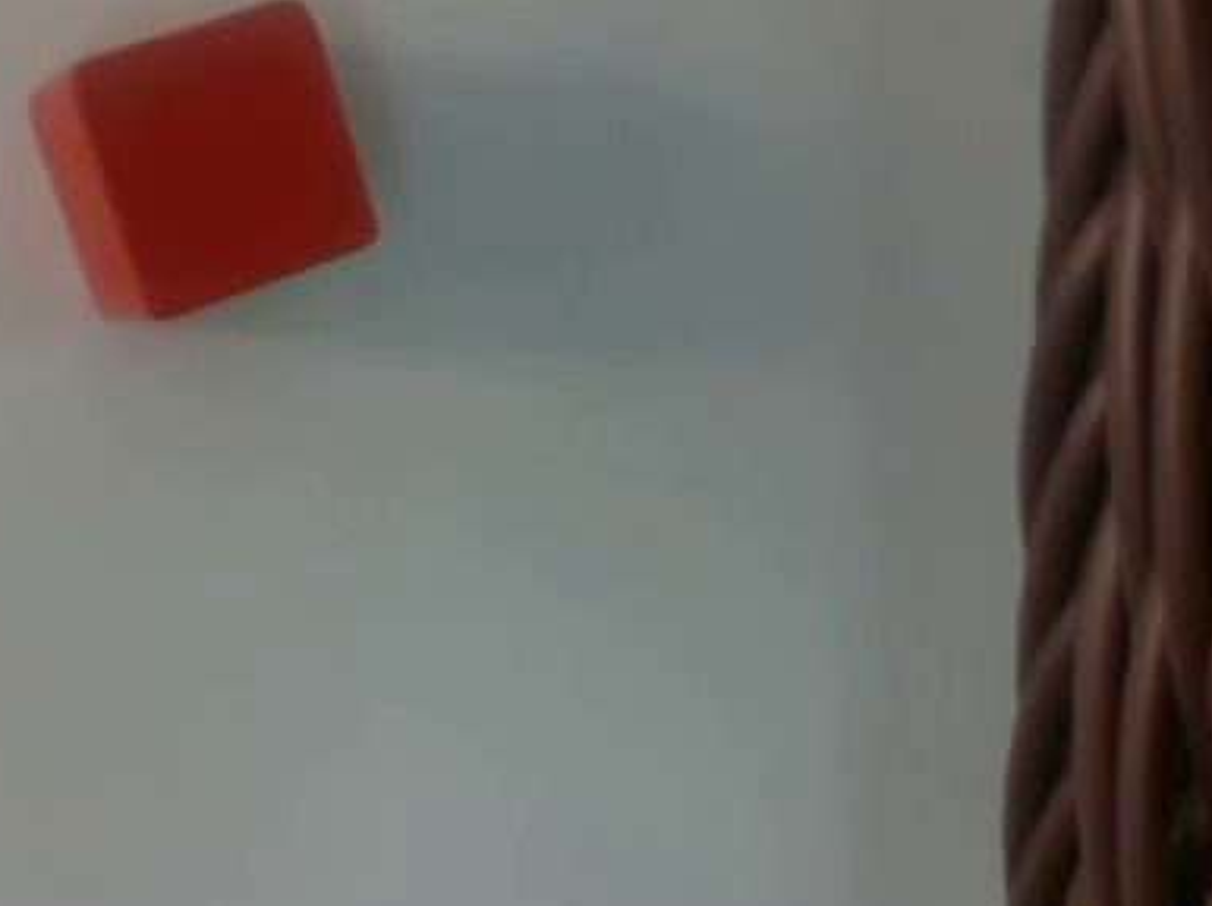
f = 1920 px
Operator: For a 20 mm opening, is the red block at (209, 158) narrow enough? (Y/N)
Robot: N.
